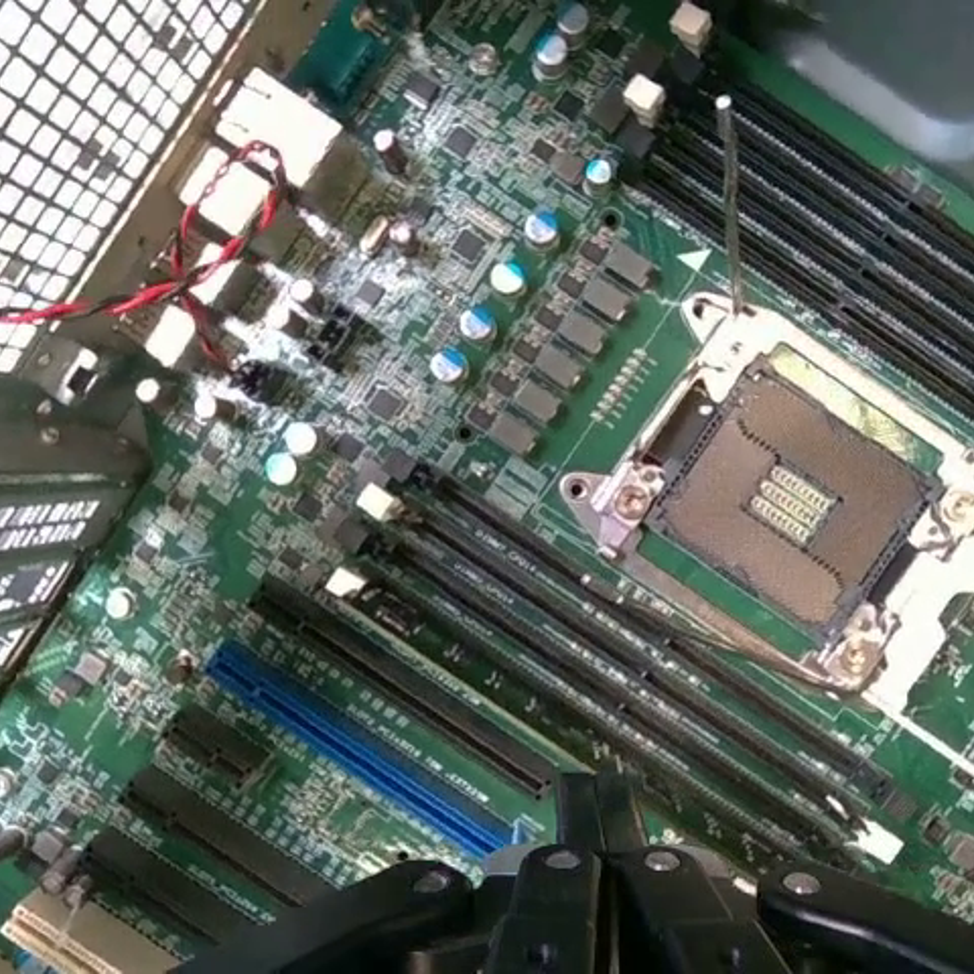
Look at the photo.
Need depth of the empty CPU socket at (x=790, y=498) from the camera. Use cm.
20.8 centimetres
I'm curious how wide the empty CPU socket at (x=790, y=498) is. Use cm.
6.1 centimetres
